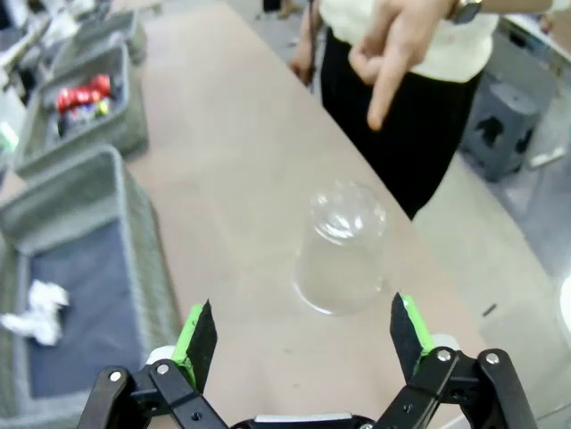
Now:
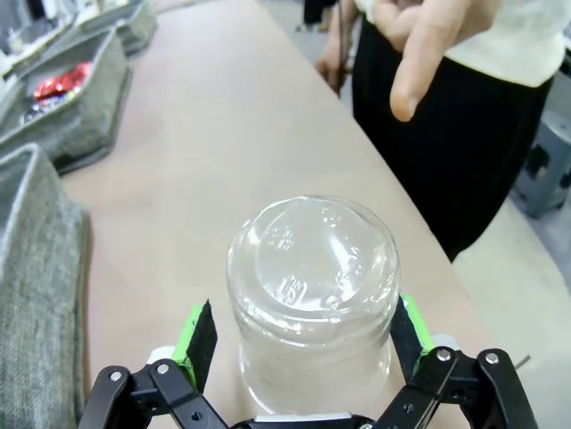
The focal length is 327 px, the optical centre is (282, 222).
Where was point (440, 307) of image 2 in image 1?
[393, 229]
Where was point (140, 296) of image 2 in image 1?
[205, 242]
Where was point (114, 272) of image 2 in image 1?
[181, 231]
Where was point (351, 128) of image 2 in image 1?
[327, 122]
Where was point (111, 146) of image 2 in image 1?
[147, 143]
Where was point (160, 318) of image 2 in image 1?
[223, 253]
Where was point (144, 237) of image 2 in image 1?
[197, 206]
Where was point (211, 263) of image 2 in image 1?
[249, 216]
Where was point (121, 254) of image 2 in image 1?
[183, 219]
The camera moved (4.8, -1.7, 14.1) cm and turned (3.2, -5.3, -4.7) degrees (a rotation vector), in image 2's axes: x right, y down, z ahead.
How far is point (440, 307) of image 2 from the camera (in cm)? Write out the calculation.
Match in image 1: (393, 229)
Lens distortion: too large to triangulate
Depth by eye ≈ 18.9 cm
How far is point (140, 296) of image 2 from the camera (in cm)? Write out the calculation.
Match in image 1: (205, 242)
Lens distortion: too large to triangulate
Depth by eye ≈ 21.6 cm
